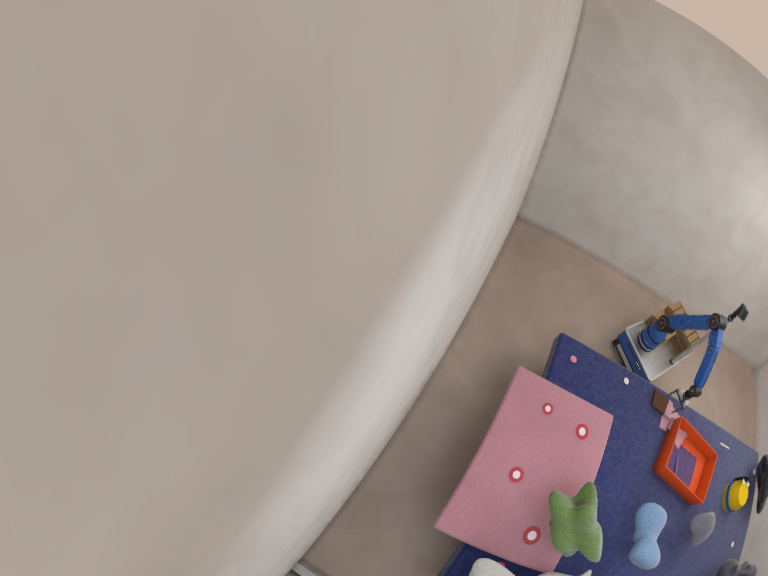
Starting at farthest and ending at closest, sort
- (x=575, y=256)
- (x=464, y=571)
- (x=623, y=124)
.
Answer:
(x=575, y=256)
(x=623, y=124)
(x=464, y=571)

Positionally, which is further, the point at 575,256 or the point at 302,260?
the point at 575,256

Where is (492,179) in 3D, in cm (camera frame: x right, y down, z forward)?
(23.4, -23.4, 60.8)

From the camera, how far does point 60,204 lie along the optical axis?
0.047 m

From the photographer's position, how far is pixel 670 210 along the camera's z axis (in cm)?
198.1

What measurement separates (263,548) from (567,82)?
3.255 meters

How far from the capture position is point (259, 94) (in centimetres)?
9.0

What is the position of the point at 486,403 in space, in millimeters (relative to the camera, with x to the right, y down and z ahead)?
(749, 844, 2057)

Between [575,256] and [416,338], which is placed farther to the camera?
[575,256]

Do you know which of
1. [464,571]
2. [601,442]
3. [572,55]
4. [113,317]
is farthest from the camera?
[572,55]

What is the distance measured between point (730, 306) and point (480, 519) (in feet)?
12.244

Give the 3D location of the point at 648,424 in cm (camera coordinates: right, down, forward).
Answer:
(188.7, 97.4, 146.4)

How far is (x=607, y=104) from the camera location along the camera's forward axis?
179.8cm

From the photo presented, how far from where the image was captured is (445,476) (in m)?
1.762

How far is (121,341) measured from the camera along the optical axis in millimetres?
82

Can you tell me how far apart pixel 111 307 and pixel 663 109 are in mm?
3143

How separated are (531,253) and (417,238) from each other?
117.62 inches

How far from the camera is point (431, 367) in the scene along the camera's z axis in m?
1.754

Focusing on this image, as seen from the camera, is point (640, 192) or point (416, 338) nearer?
point (416, 338)

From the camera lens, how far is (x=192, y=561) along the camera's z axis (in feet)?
0.611

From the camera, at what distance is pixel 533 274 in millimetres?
2752

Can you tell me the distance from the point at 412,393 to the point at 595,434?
3.889 feet

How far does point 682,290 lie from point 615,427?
88.16 inches
